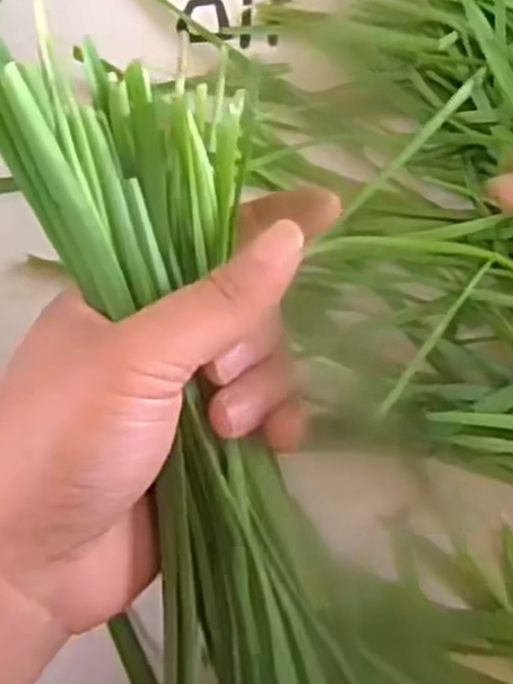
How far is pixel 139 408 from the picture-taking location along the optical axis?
219mm

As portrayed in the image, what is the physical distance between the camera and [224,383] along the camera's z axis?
0.240m

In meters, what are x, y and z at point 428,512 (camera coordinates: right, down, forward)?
(0.057, 0.054, 0.288)

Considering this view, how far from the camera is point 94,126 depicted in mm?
234

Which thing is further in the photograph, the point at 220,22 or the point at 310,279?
the point at 220,22

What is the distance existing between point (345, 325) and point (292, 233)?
8.2cm

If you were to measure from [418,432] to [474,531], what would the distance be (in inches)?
1.41

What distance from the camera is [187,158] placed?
0.244 meters

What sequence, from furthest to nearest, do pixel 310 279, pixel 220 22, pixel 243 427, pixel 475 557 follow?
pixel 220 22 > pixel 310 279 > pixel 475 557 > pixel 243 427

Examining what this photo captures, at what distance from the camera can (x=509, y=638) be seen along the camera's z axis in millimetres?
277

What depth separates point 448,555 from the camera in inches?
11.19

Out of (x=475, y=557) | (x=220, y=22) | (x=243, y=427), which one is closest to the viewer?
(x=243, y=427)

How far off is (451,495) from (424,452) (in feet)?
0.053

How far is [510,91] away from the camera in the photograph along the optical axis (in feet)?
1.035

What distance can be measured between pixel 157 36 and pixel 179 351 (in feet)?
0.643

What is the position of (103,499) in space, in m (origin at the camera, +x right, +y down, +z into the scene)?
(-0.036, 0.036, 0.219)

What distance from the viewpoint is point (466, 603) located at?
28.0cm

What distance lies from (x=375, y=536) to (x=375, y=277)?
92 millimetres

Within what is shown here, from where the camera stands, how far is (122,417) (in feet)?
0.712

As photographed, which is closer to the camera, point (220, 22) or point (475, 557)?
point (475, 557)

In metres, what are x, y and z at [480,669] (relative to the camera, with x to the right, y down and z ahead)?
(0.069, 0.098, 0.274)
